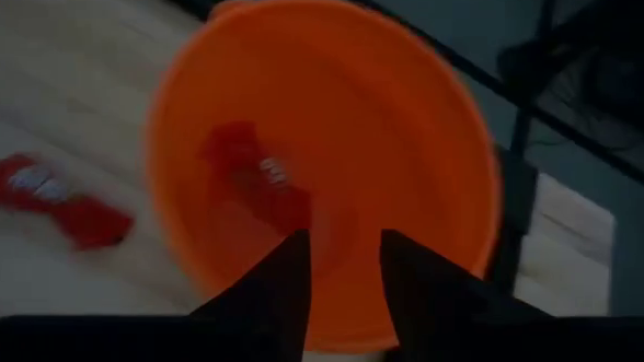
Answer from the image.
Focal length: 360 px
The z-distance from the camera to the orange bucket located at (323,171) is 8.9 in.
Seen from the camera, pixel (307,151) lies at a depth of 8.8 in.
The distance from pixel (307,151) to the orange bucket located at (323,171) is 0.6 in.
